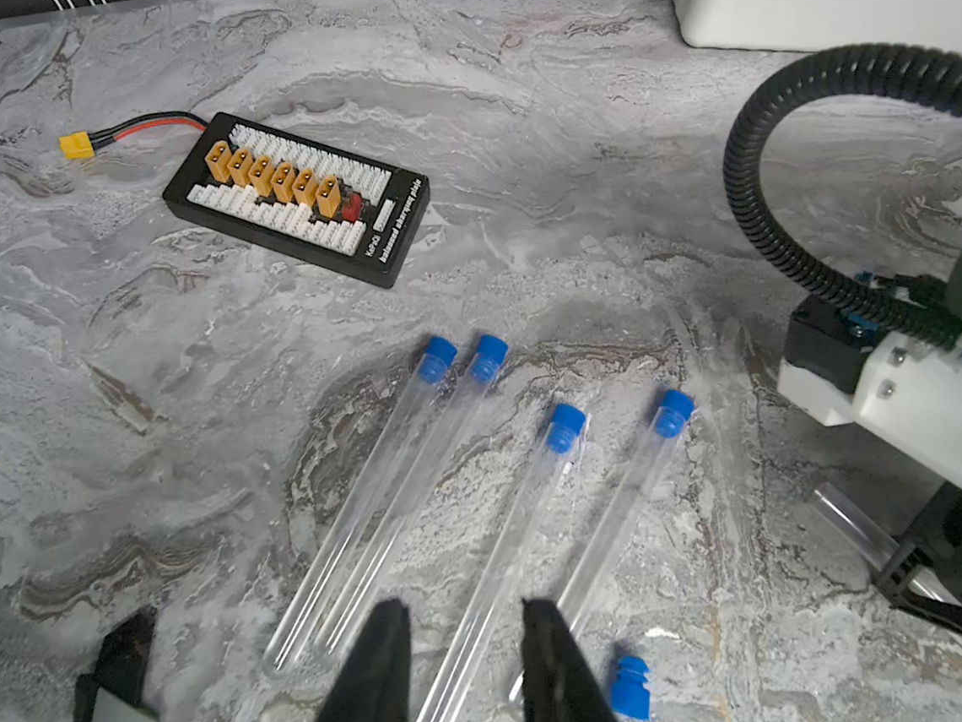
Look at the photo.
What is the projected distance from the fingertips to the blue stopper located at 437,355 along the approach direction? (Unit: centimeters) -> ~19.3 cm.
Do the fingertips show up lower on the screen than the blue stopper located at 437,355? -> Yes.
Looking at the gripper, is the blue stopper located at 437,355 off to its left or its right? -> Left.
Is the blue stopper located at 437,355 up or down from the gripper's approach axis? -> Down.
